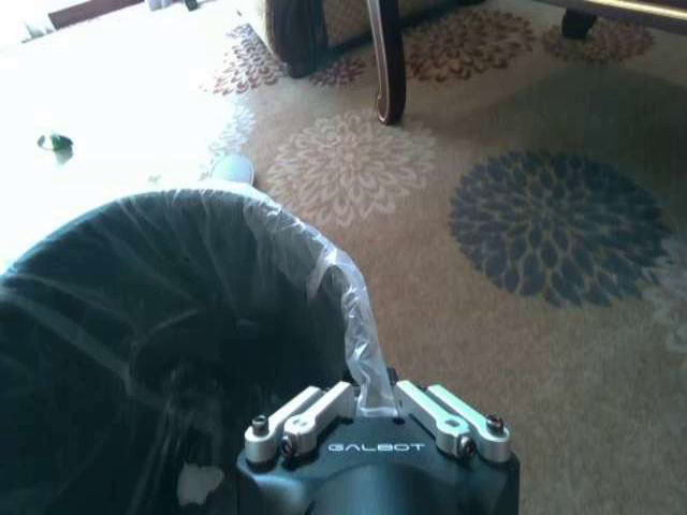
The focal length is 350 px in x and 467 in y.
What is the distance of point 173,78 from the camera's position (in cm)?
154.8

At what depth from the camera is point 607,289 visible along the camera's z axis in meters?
0.529

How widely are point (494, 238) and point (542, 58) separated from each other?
0.671m

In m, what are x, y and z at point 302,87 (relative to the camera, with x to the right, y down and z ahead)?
(-0.158, -0.474, 1.241)

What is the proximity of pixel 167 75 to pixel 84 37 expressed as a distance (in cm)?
150.3

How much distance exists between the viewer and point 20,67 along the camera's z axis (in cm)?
222.6

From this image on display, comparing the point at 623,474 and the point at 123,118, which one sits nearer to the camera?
the point at 623,474

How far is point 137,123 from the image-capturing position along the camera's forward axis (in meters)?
1.305

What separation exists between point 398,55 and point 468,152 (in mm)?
259

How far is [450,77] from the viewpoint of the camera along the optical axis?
3.521 ft

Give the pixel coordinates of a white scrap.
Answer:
(199,486)

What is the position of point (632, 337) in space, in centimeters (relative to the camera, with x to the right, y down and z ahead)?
(39.3, 7.5, 47.7)

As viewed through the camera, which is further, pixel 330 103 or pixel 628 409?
pixel 330 103

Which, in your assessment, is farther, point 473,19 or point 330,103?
point 473,19

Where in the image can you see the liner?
(322, 259)

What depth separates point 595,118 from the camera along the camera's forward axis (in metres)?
0.808

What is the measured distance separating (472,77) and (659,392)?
81.9 centimetres

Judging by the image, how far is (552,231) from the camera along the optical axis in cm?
61.9

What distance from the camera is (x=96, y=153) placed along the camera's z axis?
1.209 metres
